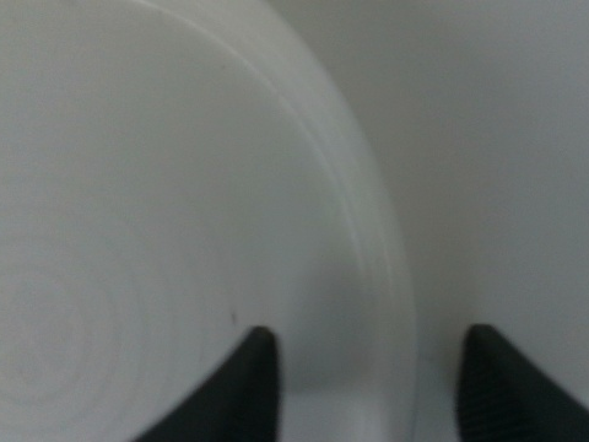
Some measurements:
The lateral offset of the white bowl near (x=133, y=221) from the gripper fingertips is 5 cm to the left.
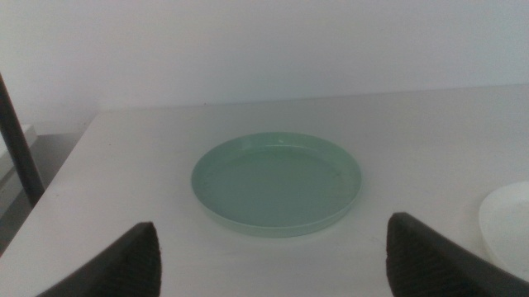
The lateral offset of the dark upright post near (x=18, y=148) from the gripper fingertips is 26 cm to the left.
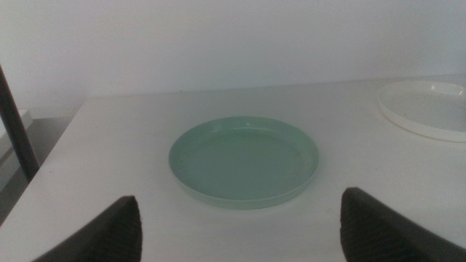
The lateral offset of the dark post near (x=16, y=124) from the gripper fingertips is 26 cm to the left.
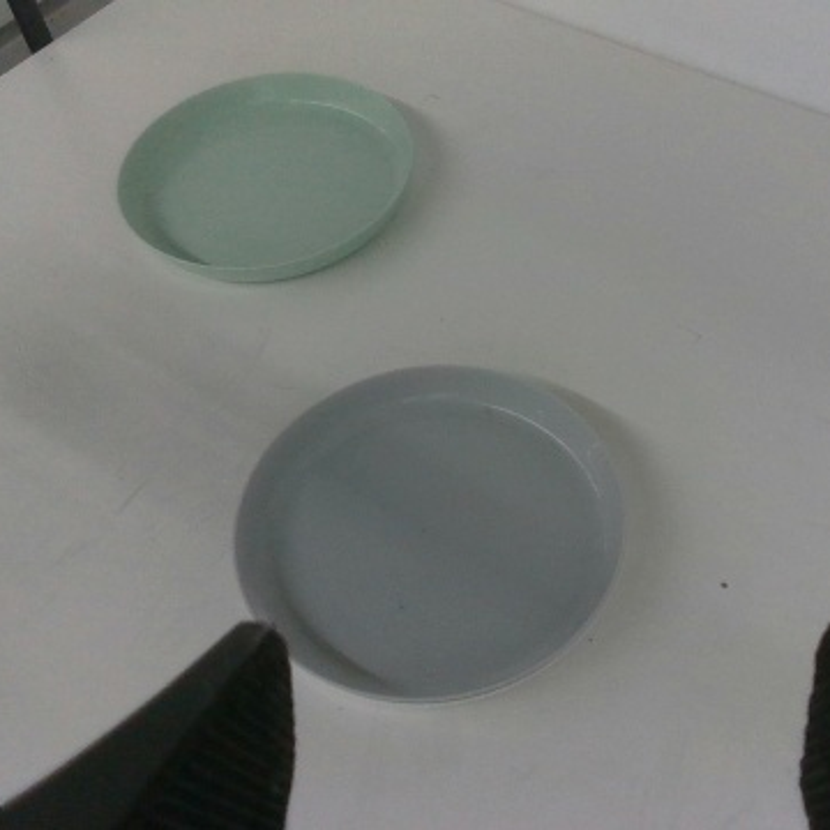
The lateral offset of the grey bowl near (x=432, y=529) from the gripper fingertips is 4 cm to the left.
